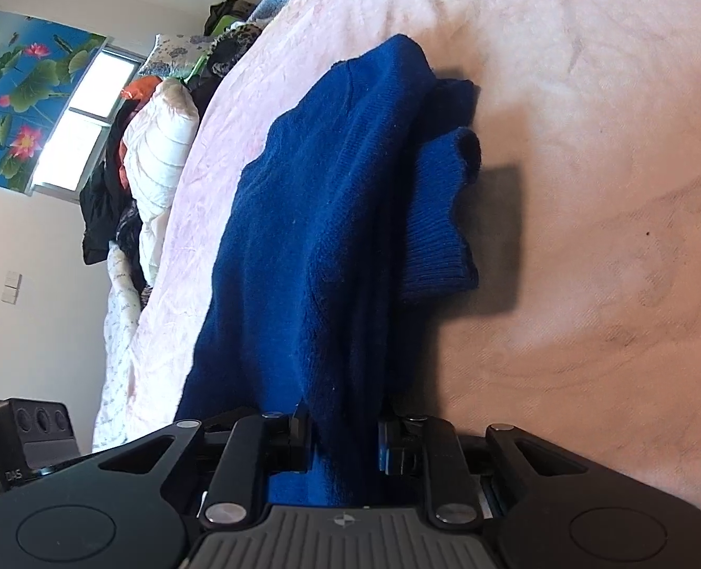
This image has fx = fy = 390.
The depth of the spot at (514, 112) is 14.2 cm.
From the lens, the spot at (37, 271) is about 166.3 cm away.
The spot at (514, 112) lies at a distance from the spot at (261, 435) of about 15.0 cm.
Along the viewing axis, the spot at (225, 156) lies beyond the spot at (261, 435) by 42.8 cm.
